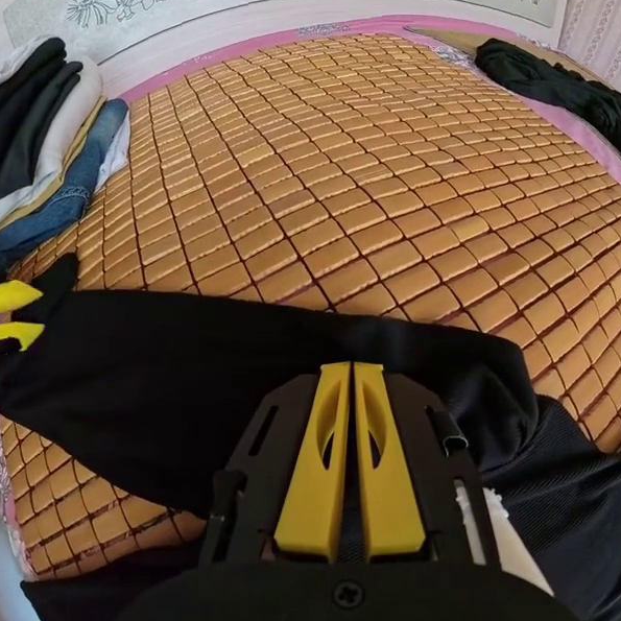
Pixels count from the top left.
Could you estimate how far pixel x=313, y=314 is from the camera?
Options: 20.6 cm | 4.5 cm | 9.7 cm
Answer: 20.6 cm
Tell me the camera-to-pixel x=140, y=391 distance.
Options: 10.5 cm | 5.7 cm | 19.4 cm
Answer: 19.4 cm
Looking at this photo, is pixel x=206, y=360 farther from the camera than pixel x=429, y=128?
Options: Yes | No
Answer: No
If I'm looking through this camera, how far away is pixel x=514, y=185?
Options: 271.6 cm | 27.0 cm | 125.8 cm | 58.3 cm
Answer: 27.0 cm
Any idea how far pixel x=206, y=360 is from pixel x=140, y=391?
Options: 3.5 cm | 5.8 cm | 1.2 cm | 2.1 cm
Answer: 5.8 cm
